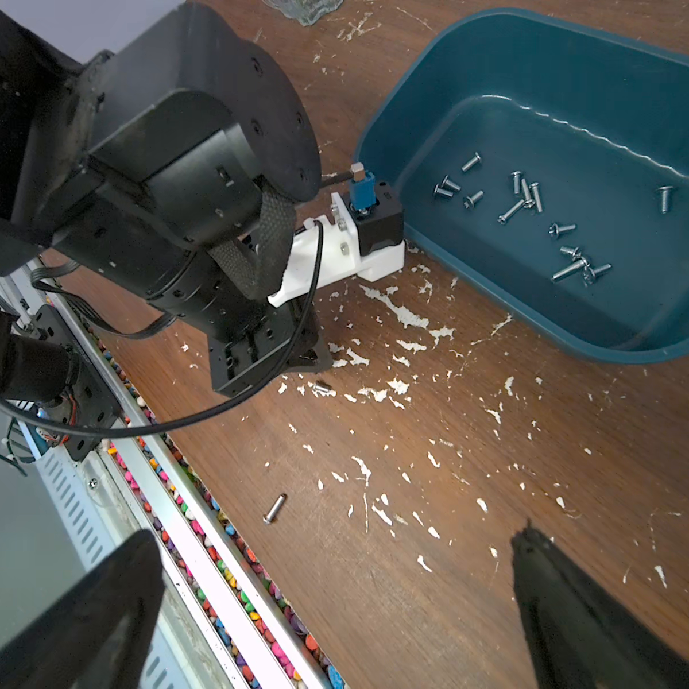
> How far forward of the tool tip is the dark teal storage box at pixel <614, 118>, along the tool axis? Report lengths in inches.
Looks like 9.7in.
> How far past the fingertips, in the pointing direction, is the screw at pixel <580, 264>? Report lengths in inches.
The screw at pixel <580, 264> is 8.0in ahead.
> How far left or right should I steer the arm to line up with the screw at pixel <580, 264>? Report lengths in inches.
Just about 6.8in to the right.
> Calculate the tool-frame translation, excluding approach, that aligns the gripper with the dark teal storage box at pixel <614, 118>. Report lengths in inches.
Move the gripper 7.8in to the right and 3.7in up.
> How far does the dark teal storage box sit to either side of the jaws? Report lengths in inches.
Best guess: 7.8in to the right.
